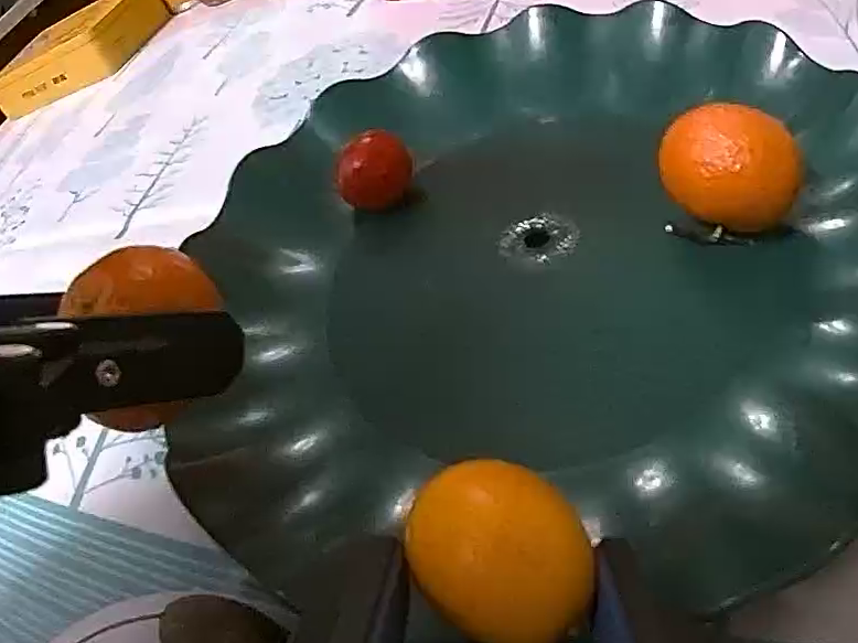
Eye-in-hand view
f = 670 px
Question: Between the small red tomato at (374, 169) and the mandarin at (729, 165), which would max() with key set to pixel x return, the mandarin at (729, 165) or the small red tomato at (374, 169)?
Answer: The mandarin.

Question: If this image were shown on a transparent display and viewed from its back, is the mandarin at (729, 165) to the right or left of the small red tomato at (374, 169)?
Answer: Left.

